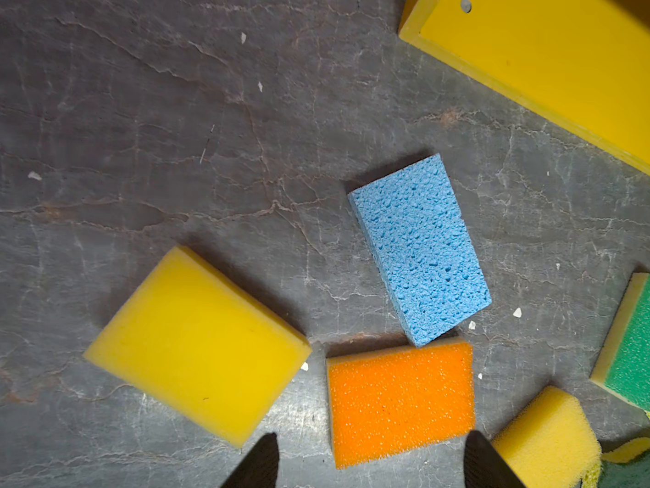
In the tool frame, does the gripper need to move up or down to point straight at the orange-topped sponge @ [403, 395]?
Down
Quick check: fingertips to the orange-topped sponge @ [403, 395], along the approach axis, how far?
107 mm
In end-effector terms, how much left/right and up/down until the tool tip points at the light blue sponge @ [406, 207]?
29 mm to the right, then 25 mm up
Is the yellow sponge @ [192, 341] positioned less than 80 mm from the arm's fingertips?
Nope
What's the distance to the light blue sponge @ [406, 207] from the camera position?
231 mm
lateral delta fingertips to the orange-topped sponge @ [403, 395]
26 mm to the right
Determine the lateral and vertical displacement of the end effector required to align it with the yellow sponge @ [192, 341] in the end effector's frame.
100 mm to the left, then 24 mm down
